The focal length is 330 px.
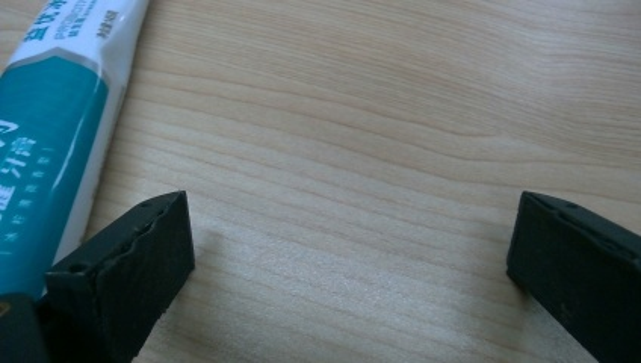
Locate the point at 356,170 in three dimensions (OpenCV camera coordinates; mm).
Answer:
(13, -4, 115)

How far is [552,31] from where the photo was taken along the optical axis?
14.3 cm

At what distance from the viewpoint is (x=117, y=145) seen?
11.8 cm

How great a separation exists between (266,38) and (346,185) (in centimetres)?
7.6

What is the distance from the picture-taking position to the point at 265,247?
10.4 cm

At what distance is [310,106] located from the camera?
0.12m

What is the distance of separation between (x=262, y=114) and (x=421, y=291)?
82mm

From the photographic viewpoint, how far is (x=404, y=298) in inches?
3.87

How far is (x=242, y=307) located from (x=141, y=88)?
0.09 meters

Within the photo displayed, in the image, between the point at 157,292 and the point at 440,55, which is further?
the point at 440,55

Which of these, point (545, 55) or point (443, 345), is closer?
point (443, 345)

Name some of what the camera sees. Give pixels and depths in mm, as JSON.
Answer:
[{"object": "toothpaste tube", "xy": [53, 142], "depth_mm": 93}]

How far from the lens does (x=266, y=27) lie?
14.4 cm

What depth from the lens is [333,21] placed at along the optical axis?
0.479ft

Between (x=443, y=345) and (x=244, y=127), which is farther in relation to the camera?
(x=244, y=127)

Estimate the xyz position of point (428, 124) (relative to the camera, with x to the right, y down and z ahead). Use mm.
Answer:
(41, -21, 122)

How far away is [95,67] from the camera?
11.2cm

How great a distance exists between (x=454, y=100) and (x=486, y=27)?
0.04m
